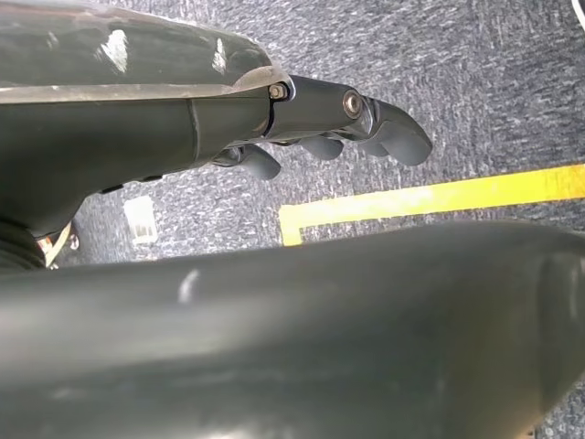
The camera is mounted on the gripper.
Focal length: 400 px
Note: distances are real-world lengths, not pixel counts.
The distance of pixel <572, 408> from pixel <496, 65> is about 53 centimeters.
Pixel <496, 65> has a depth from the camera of 57 centimeters.
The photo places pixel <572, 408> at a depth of 55 centimeters.
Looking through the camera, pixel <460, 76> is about 60 centimeters away.
